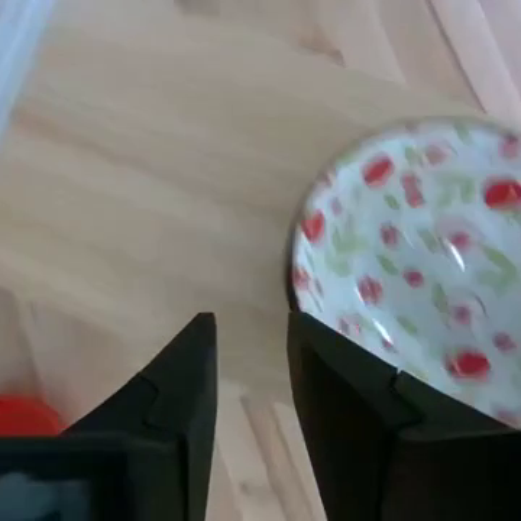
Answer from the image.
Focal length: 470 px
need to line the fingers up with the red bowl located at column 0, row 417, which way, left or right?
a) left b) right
a

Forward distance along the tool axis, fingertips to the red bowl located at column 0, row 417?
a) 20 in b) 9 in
b

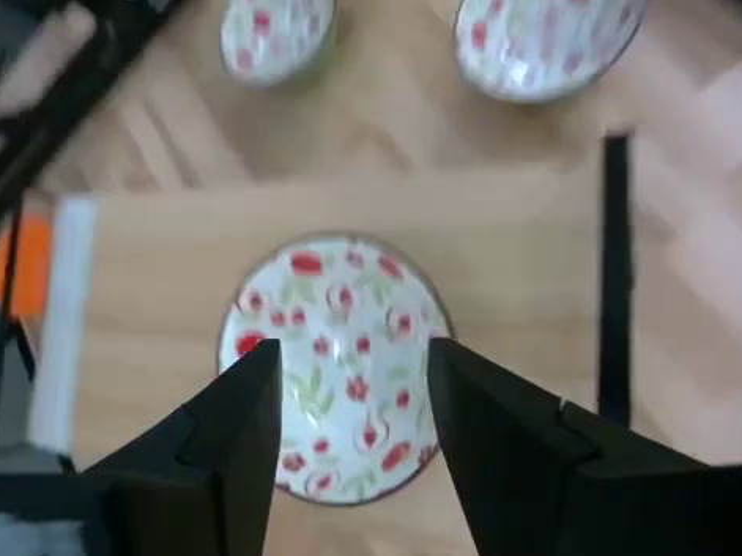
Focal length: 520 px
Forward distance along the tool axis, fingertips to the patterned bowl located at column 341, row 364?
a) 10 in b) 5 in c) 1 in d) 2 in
b

